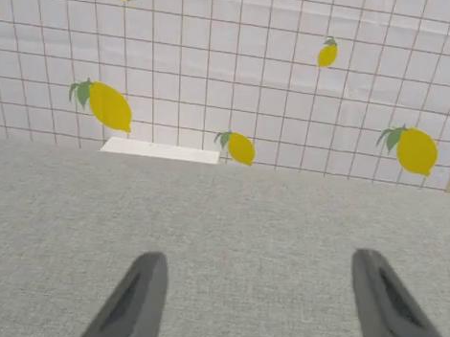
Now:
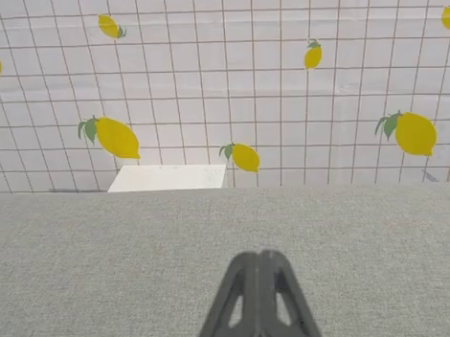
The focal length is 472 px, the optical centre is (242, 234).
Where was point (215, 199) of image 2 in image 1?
[219, 174]
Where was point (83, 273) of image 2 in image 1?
[65, 227]
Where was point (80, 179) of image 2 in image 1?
[64, 144]
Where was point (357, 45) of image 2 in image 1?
[374, 50]
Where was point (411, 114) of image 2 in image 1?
[415, 130]
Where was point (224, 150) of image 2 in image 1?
[220, 137]
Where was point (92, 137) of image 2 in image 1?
[83, 101]
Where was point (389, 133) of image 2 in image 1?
[390, 146]
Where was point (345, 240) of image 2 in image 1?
[363, 235]
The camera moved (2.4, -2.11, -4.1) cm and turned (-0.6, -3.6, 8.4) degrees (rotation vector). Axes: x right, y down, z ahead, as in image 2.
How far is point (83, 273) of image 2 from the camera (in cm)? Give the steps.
In image 1: (65, 227)
Lens distortion: small
Corrected for the turn = (65, 227) rotated by (0.6, 3.6, -8.4) degrees = (98, 246)
Parallax in y = 246 - 273 = -27 px
Pixels from centre = 246 - 234 = 12 px
Depth = (focal length * move down - pixels from centre * move ahead) / parallax = (472 * (-2.11) - 12 * (-4.1)) / (-27) = (-995.92 - (-49.2)) / (-27) = -946.72 / (-27) = 35.1 cm
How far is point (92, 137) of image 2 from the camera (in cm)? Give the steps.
In image 1: (83, 101)
Lens distortion: small
Corrected for the turn = (83, 101) rotated by (0.6, 3.6, -8.4) degrees = (97, 121)
Parallax in y = 121 - 137 = -16 px
Pixels from centre = 121 - 234 = -113 px
Depth = (focal length * move down - pixels from centre * move ahead) / parallax = (472 * (-2.11) - (-113) * (-4.1)) / (-16) = (-995.92 - 463.3) / (-16) = -1459.22 / (-16) = 91.2 cm
